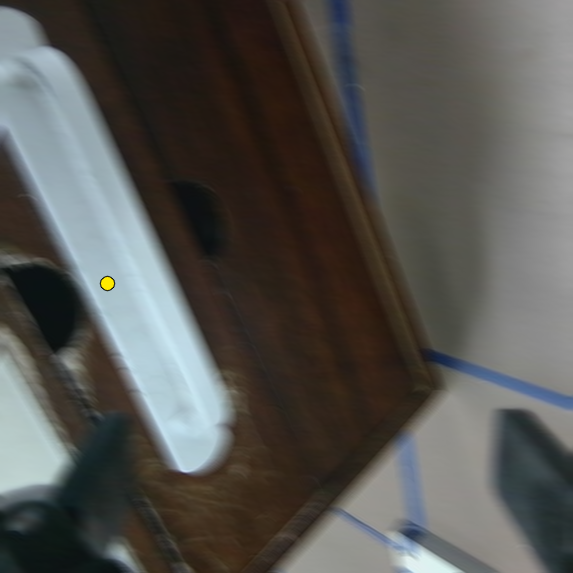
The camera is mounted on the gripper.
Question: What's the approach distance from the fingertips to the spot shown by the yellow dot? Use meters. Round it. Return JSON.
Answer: {"value_m": 0.08}

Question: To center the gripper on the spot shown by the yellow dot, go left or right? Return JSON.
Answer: {"value": "left"}

